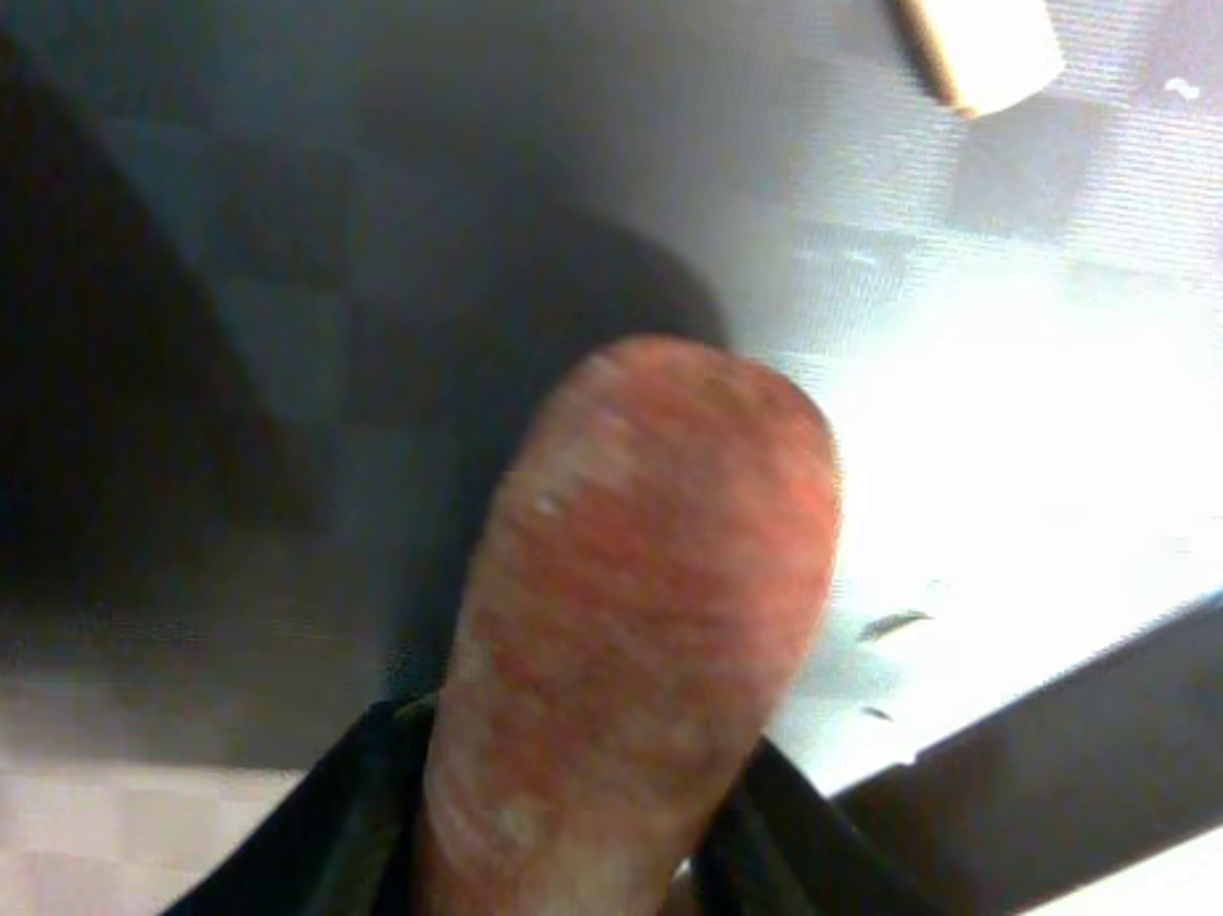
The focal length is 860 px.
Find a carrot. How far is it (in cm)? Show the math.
Pixel: (655, 557)
Edge pixels: (467, 600), (779, 696)
Size in pixels = √((779 − 467)² + (696 − 600)²) = 326 px
Physical size ≈ 2.6 cm
Depth = focal length × physical size ÷ size in pixels = 860 × 2.6 ÷ 326 = 6.9 cm
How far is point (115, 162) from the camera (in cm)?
7.4
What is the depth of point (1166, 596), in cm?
8.9
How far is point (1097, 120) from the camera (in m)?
0.071
